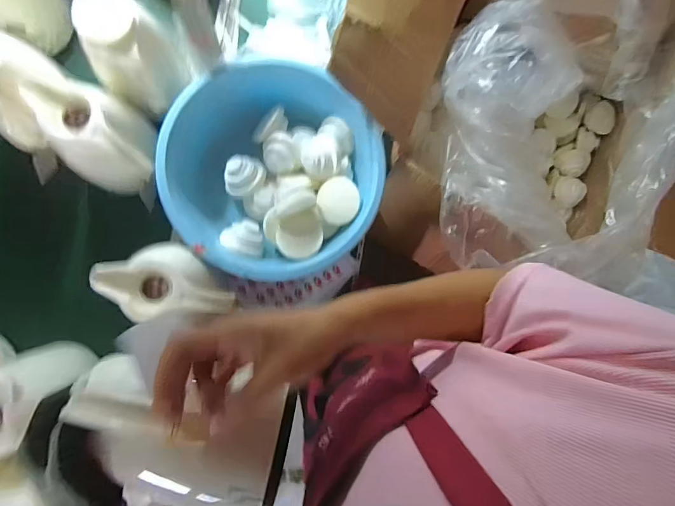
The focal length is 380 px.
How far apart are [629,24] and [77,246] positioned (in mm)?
1193

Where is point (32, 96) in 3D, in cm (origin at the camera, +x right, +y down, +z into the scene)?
(-42.9, -22.0, 53.7)

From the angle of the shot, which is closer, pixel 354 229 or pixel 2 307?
pixel 354 229

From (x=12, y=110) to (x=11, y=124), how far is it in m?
0.022

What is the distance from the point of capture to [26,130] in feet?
1.996

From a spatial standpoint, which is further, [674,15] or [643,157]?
[674,15]

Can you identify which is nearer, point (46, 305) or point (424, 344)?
point (424, 344)

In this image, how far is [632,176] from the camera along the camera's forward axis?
2.346 ft

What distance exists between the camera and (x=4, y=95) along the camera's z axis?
56.3cm

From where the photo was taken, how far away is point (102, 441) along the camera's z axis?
1.123 ft

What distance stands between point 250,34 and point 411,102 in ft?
1.210

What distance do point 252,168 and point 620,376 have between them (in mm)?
624

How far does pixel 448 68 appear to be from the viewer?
0.732 metres

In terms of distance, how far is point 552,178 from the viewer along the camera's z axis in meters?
1.011

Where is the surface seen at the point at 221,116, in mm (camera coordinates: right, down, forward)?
(-202, -239, 667)

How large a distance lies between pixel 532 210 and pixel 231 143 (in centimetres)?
60.3

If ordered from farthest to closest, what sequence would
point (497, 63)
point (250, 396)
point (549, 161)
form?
point (549, 161), point (497, 63), point (250, 396)

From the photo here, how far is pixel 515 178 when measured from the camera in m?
0.770

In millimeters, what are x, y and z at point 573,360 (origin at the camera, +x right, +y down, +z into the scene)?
(150, 68, 243)

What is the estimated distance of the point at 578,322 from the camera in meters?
0.278

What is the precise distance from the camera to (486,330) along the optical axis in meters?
0.358

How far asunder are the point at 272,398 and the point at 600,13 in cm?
98.9

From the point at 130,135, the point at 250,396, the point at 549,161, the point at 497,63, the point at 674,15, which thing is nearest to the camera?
the point at 250,396
